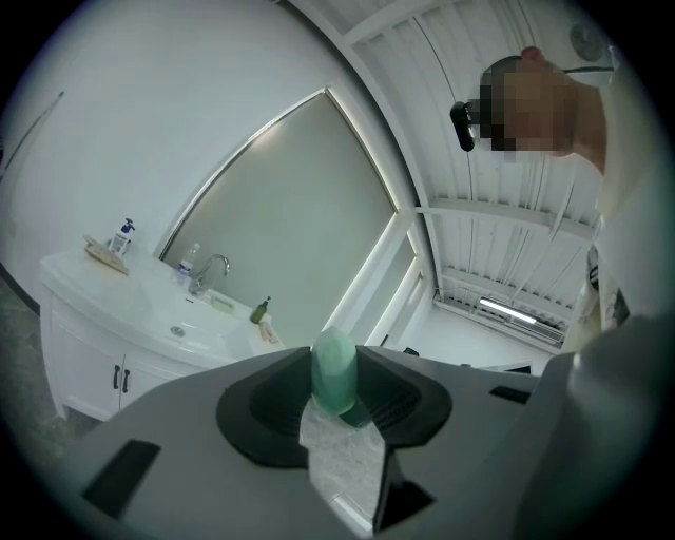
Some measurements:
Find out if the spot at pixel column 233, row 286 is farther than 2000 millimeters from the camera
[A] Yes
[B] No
B
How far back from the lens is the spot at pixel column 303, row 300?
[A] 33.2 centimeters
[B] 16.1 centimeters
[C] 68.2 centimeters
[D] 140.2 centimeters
D
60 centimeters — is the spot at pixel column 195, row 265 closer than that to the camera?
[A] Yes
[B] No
B
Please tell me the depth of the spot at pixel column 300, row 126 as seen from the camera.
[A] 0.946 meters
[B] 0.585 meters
A
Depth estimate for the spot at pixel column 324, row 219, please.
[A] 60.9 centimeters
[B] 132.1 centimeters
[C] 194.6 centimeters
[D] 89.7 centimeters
B
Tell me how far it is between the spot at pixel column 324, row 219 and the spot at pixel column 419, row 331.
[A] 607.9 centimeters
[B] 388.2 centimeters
B
